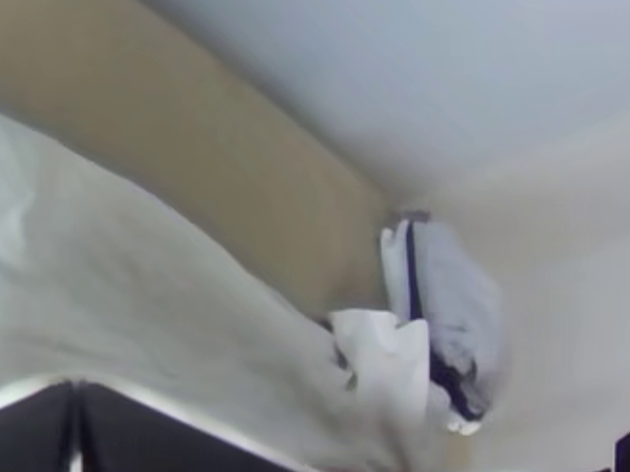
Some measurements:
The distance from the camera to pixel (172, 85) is 46.2 centimetres.
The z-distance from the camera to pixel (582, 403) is 189.4 centimetres.
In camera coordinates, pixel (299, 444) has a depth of 43.1 centimetres.
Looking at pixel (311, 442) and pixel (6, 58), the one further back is pixel (311, 442).
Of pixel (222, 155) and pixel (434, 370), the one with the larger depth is pixel (434, 370).
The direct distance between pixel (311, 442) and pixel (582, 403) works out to 171.5 centimetres.
